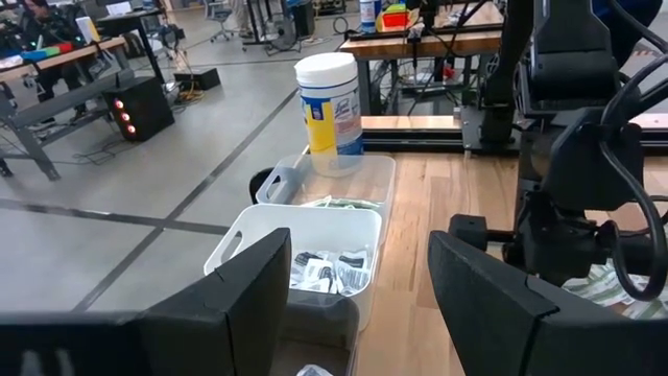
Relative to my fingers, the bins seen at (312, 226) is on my left.
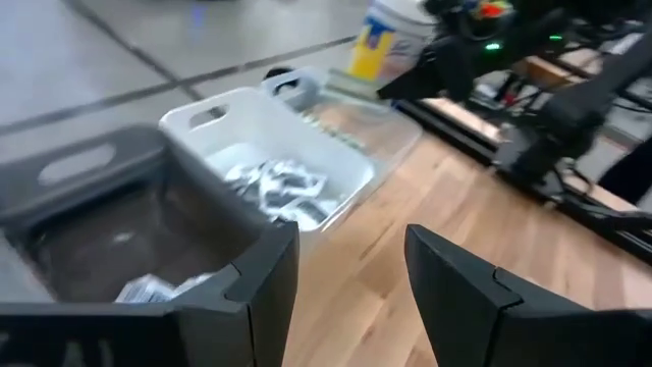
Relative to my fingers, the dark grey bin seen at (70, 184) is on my left.
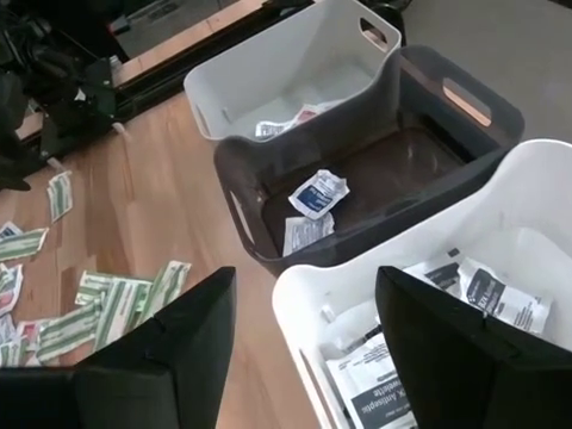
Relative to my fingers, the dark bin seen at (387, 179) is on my right.
